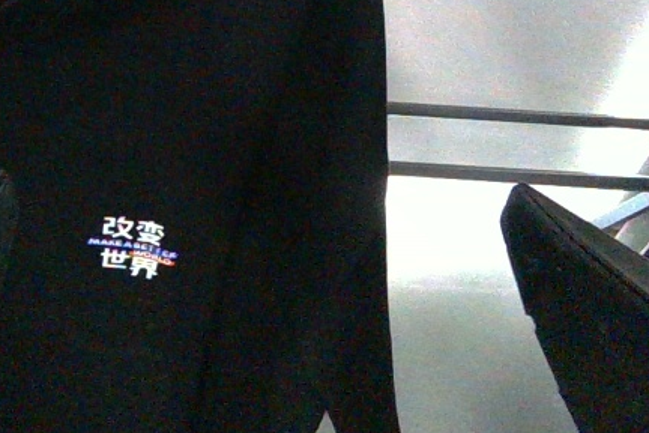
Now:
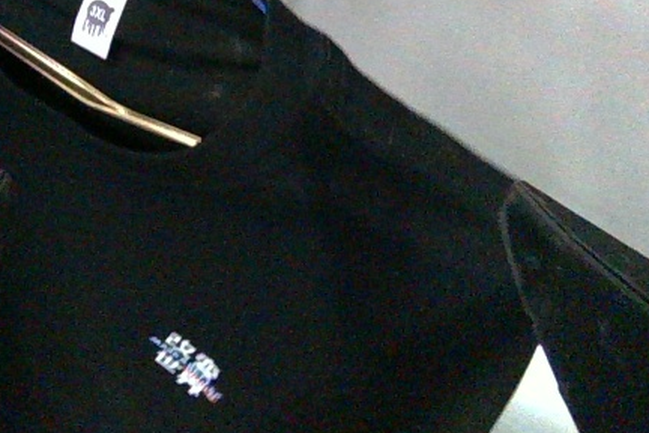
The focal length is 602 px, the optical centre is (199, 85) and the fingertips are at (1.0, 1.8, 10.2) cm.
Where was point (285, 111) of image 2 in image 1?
out of view
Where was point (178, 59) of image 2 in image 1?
out of view
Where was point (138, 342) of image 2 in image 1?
[78, 254]
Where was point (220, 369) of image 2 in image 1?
[162, 223]
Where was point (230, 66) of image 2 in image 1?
out of view
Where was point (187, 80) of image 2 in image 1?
out of view
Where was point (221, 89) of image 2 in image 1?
out of view
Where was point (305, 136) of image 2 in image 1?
out of view
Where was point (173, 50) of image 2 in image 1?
out of view
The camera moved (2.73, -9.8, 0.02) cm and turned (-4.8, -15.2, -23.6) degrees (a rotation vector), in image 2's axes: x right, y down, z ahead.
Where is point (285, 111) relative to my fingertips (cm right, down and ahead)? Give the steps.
Same point in image 1: out of view, so can't triangulate
Estimated depth ≈ 20.0 cm
Right of the camera = (x - centre x) * depth / focal length = (285 - 199) * 20.0 / 602 = 2.9 cm
Down from the camera = (y - centre y) * depth / focal length = (111 - 85) * 20.0 / 602 = 0.9 cm
From the fingertips = (right, down, depth) - fingertips = (2.9, 0.9, 20.0) - (1.0, 1.8, 10.2) = (1.9, -0.9, 9.8) cm
Between the fingers? no
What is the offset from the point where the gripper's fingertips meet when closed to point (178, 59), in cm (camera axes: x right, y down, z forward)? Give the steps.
Same point in image 1: out of view, so can't triangulate
Estimated depth ≈ 24.5 cm
Right of the camera = (x - centre x) * depth / focal length = (178 - 199) * 24.5 / 602 = -0.9 cm
Down from the camera = (y - centre y) * depth / focal length = (59 - 85) * 24.5 / 602 = -1.1 cm
From the fingertips = (right, down, depth) - fingertips = (-0.9, -1.1, 24.5) - (1.0, 1.8, 10.2) = (-1.9, -2.9, 14.3) cm
Between the fingers? no
